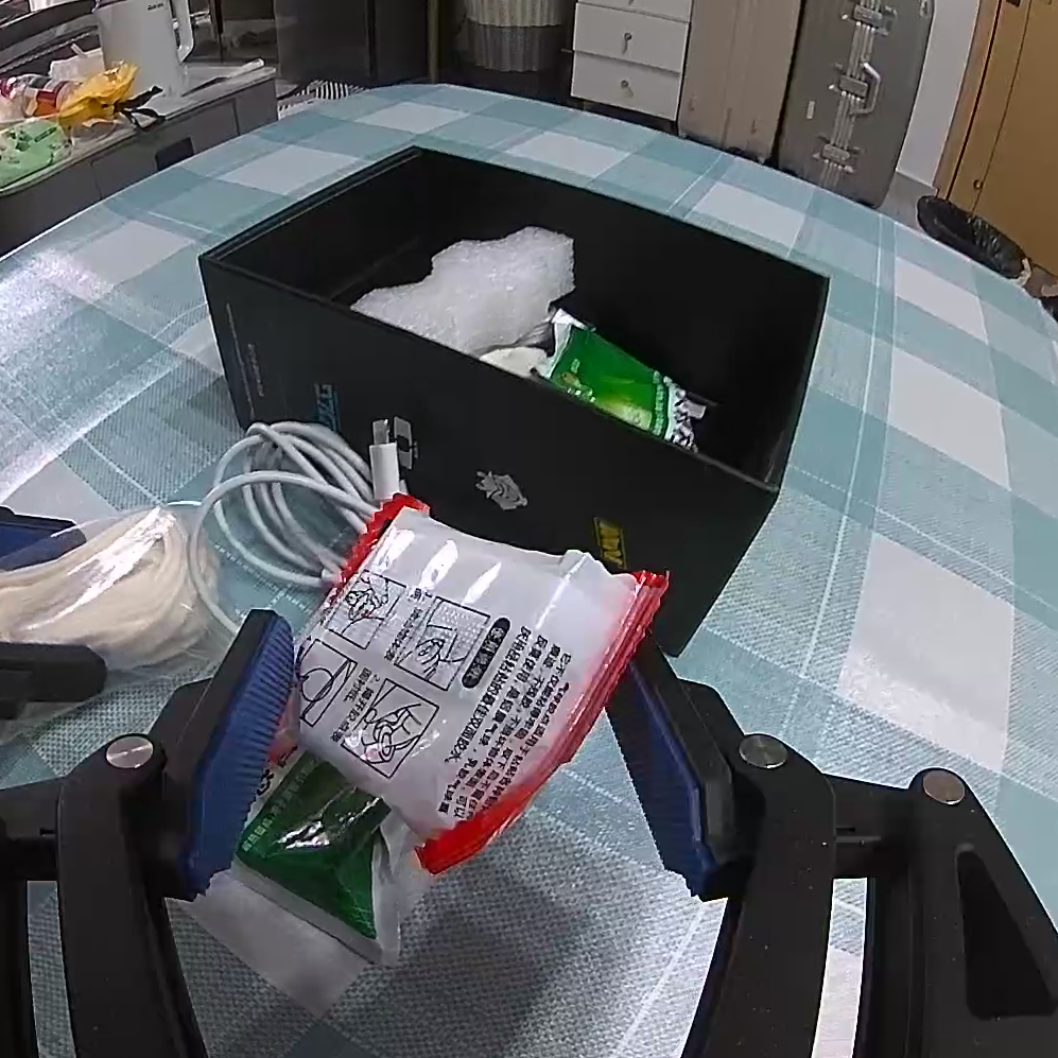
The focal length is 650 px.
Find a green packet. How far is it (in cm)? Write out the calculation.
Pixel: (587, 365)
Edges: (555, 345), (694, 432)
Apparent size = sqrt((694 - 555)^2 + (432 - 345)^2) = 164 px
Real size ≈ 5.4 cm
Depth = focal length * real size / apparent size = 650 * 5.4 / 164 = 21.4 cm
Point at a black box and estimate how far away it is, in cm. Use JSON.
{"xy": [510, 455], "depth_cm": 16.3}
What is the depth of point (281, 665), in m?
0.109
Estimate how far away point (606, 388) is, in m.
0.199
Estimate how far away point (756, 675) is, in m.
0.172
